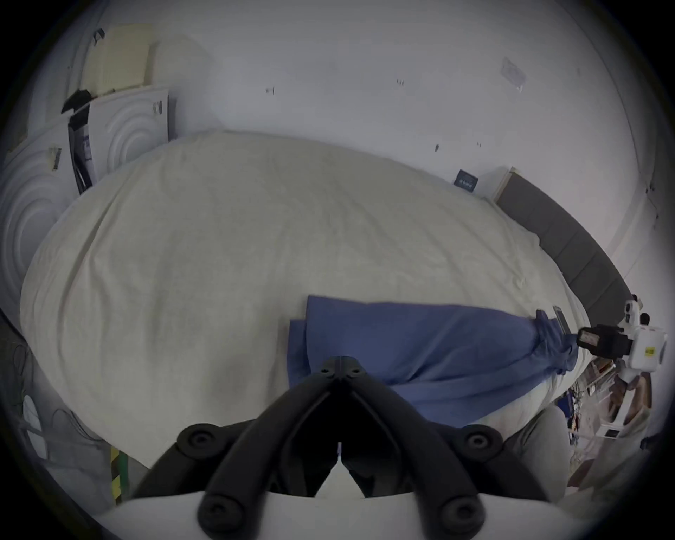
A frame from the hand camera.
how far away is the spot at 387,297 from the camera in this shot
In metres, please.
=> 0.268 meters
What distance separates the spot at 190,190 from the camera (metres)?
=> 0.332 meters
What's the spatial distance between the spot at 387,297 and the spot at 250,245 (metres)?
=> 0.209 meters
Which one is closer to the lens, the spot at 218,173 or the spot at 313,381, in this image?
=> the spot at 313,381
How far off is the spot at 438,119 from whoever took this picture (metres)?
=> 0.819 meters
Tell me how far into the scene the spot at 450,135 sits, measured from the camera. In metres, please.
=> 0.877 meters
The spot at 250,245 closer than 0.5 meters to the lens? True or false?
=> true
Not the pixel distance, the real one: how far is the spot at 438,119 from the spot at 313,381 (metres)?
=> 1.299 meters
